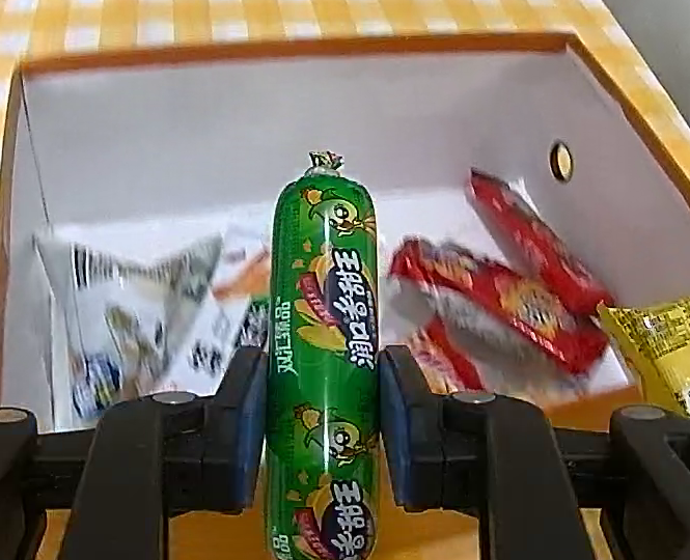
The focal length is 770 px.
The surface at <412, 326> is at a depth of 14 in.
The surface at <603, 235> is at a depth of 16 in.
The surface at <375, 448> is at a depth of 6 in.
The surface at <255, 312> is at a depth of 13 in.
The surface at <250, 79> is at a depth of 14 in.
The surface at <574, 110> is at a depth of 16 in.
